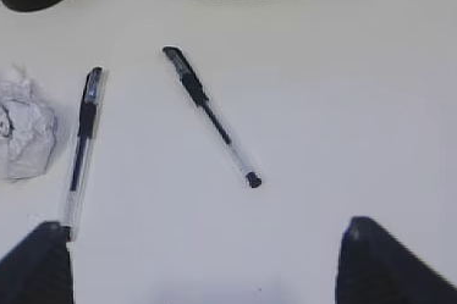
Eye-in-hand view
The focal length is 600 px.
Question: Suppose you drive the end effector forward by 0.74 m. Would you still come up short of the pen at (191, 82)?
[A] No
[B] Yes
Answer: A

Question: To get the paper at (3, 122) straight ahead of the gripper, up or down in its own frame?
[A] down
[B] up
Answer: A

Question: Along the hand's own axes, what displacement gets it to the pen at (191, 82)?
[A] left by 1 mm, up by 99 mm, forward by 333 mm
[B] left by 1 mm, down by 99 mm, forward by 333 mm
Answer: B

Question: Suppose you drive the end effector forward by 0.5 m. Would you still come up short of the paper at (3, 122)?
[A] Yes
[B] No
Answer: B

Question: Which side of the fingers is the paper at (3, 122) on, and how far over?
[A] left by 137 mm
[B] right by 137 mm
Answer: A

